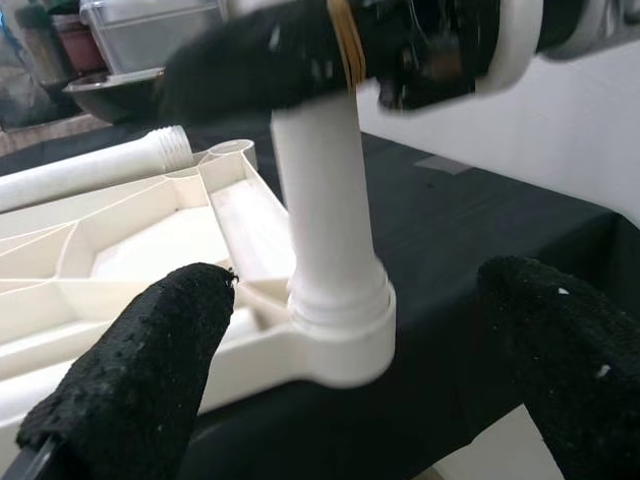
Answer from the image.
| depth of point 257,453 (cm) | 21 |
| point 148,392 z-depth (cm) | 6 |
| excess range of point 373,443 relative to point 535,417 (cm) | 16 |
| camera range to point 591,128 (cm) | 32 |
